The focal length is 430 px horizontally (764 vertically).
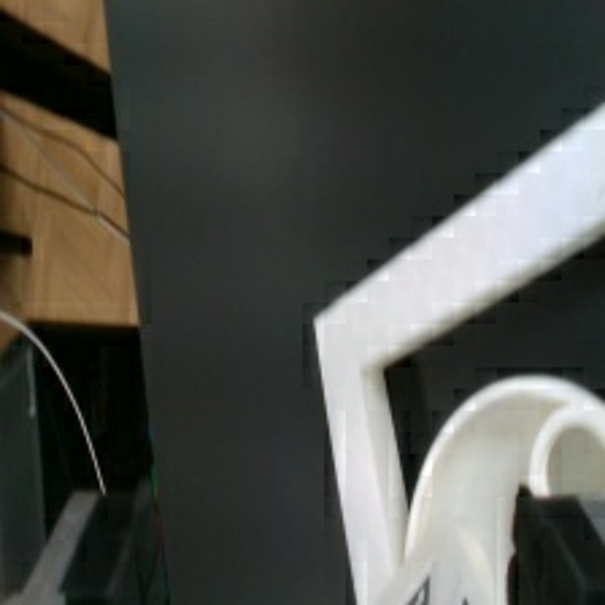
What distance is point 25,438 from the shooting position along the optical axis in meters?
0.939

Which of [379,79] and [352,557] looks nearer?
[352,557]

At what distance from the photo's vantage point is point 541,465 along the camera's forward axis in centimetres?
16.0

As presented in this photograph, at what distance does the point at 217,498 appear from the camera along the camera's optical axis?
0.281 meters

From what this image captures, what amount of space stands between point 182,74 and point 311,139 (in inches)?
4.60

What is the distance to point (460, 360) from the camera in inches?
7.97

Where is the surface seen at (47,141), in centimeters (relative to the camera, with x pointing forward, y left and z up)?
(192.7, 116.8, 39.5)

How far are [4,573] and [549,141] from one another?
1052 mm

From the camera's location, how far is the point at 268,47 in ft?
0.879

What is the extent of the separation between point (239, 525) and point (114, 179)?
1645 millimetres

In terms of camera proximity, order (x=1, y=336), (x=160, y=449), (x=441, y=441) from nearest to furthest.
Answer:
(x=441, y=441), (x=160, y=449), (x=1, y=336)

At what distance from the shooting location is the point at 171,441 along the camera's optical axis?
0.304 metres

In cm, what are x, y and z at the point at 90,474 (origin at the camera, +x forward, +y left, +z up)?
(105.2, 53.1, -24.4)

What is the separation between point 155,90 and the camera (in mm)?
324

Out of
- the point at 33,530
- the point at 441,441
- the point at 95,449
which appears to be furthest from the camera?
the point at 95,449

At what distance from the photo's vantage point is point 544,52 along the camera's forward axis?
0.187 m

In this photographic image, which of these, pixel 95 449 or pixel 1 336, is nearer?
pixel 95 449

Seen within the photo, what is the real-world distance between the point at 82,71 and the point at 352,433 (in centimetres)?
108.8

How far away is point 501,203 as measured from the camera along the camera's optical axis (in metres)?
0.166

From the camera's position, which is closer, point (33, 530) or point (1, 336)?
point (33, 530)

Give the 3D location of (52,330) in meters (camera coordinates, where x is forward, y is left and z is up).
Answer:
(1.033, 0.613, -0.045)

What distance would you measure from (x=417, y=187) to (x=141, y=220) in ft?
0.705
